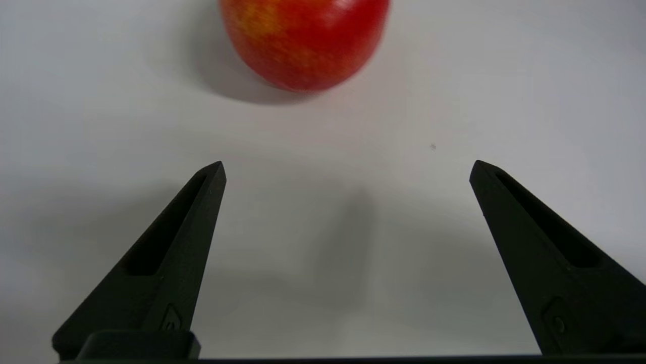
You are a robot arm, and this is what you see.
Question: Distance of pixel x=467, y=317 from the lens in mm? No need to be exact. Answer in JSON.
Answer: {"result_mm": 172}

Question: Pixel x=134, y=55: how much farther than pixel x=554, y=262 in mm? No need to be exact. Answer in JSON.
Answer: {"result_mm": 119}

Question: How far off is pixel x=393, y=198 from whoever took this picture in mm? No need to be exact. Answer in JSON.
Answer: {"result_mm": 184}

Question: Where along the depth axis is pixel x=480, y=153, counting from the camera in mm? No need to be exact. Answer in JSON.
Answer: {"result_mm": 193}

Question: In this picture, how far from the camera is pixel x=39, y=252 in mm? No need to be exact. Answer in JSON.
Answer: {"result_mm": 168}

Question: Let me know the depth of pixel x=307, y=132. Answer in mm. No need to be exact. Answer in JSON.
Answer: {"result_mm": 191}

Question: how far between pixel x=39, y=252 and pixel x=307, y=132
Answer in mm. No need to be exact. Answer in JSON.
Answer: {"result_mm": 155}

